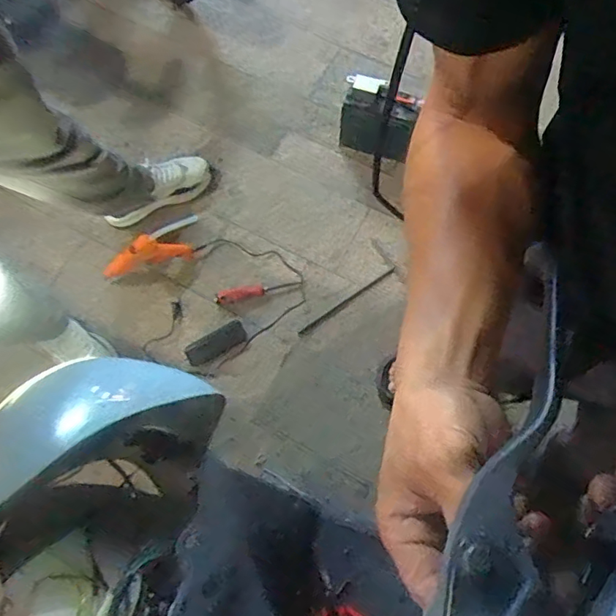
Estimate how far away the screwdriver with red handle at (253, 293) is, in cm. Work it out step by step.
Endpoints: (214, 300), (299, 281)
Actual span ≈ 20.2 cm
Apparent span = sqrt((299 - 214)^2 + (300 - 281)^2) = 87 px
Focal length ≈ 540 px
Depth = focal length * actual span / apparent span = 540 * 20.2 / 87 = 125.4 cm
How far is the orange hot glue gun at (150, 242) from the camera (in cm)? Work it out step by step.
Endpoints: (104, 275), (197, 216)
Actual span ≈ 24.3 cm
Apparent span = sqrt((197 - 104)^2 + (275 - 216)^2) = 110 px
Depth = focal length * actual span / apparent span = 540 * 24.3 / 110 = 119.3 cm
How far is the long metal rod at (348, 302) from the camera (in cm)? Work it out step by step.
Endpoints: (298, 336), (394, 268)
Actual span ≈ 27.6 cm
Apparent span = sqrt((394 - 298)^2 + (336 - 268)^2) = 118 px
Depth = focal length * actual span / apparent span = 540 * 27.6 / 118 = 126.3 cm
